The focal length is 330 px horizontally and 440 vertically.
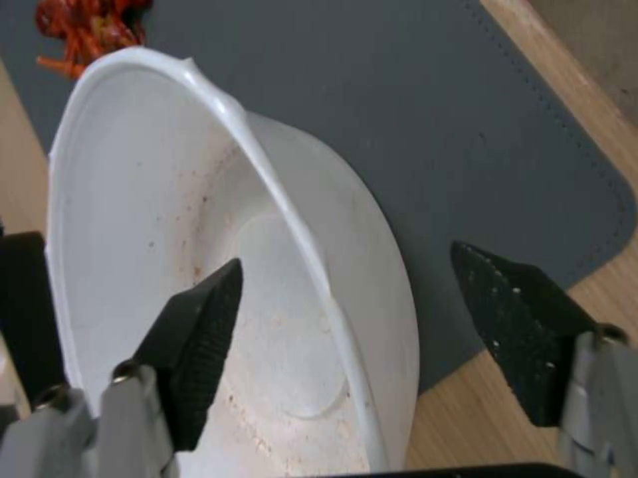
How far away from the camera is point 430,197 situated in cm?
18.4

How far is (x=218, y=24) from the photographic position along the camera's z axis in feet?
0.844

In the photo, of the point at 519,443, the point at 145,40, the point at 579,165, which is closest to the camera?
the point at 579,165

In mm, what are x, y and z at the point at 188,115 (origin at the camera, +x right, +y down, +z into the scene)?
(-68, -48, 167)

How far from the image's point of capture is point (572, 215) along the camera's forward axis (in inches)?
5.87

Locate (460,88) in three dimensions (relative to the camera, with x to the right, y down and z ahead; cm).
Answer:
(7.1, -5.8, 16.5)

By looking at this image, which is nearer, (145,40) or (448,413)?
(448,413)

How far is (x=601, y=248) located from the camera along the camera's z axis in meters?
0.145

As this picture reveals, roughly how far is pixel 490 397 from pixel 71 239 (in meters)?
0.241

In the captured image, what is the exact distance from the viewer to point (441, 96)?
17.1 centimetres

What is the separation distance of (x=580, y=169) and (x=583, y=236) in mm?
23

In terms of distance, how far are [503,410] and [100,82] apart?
0.809 ft

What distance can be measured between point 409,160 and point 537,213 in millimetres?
66

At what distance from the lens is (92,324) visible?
0.178 meters

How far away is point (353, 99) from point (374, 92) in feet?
0.047

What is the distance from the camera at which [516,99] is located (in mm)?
153

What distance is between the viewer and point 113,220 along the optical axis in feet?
0.591

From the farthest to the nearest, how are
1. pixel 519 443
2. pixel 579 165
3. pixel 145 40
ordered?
pixel 145 40 → pixel 519 443 → pixel 579 165

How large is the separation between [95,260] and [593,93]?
0.834 feet

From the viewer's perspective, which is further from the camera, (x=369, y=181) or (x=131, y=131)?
(x=369, y=181)

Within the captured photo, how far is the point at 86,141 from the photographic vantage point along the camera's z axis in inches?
6.31

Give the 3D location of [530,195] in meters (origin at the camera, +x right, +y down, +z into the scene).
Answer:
(0.101, -0.016, 0.157)

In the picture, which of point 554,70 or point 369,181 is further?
point 369,181
